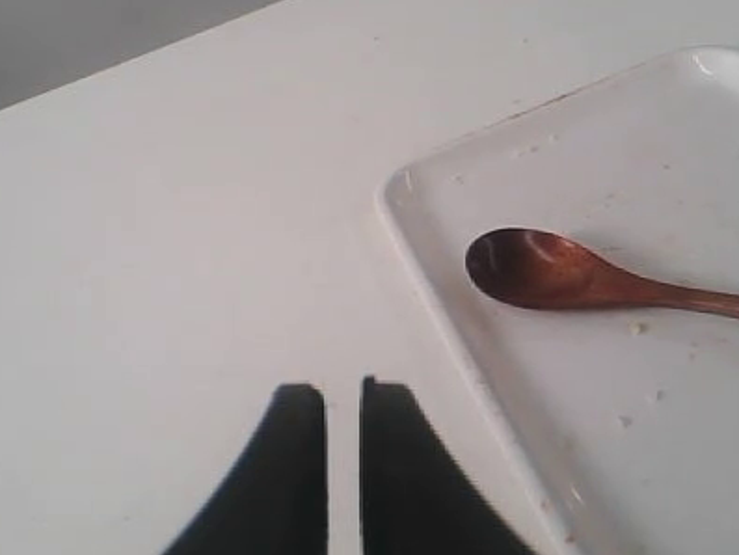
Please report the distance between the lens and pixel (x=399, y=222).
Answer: The camera is 48.7 cm from pixel (x=399, y=222).
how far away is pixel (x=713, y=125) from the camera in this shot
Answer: 48.9 cm.
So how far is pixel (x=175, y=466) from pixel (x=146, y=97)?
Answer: Approximately 33.6 cm.
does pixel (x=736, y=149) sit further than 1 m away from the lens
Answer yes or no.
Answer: no
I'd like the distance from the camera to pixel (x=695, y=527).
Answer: The camera is 35.7 cm from pixel (x=695, y=527).
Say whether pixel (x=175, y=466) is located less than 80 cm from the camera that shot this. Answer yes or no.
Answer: yes
